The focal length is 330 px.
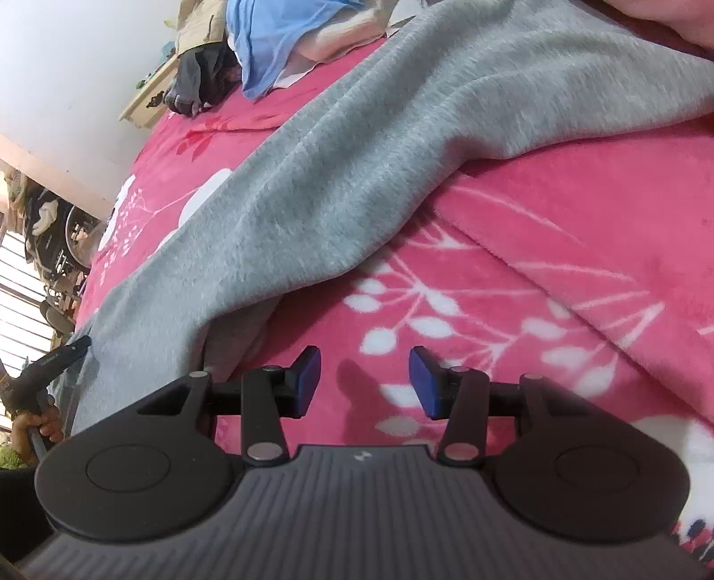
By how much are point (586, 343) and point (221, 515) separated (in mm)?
145

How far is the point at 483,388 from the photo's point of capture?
8.2 cm

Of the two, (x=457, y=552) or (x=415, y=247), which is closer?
(x=457, y=552)

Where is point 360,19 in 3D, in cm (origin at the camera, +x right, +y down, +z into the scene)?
(-0.2, -27.8, 26.1)

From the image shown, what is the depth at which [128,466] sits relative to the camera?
0.044m

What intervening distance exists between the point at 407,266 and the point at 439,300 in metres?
0.027

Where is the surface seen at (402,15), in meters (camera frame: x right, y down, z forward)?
(0.043, -0.295, 0.269)

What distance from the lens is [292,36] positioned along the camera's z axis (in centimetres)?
27.2

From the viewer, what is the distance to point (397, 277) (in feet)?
0.571

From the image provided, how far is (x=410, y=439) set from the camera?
13.8cm

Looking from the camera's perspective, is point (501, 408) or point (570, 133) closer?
point (501, 408)

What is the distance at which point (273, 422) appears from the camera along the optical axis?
6.6 cm

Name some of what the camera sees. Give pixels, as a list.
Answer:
- grey fleece garment (357, 156)
- pink flowered blanket (558, 250)

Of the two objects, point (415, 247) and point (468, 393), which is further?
point (415, 247)

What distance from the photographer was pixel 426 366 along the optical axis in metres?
0.103

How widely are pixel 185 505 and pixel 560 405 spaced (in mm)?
84

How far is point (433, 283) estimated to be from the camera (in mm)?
165

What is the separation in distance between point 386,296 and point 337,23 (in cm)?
29.5
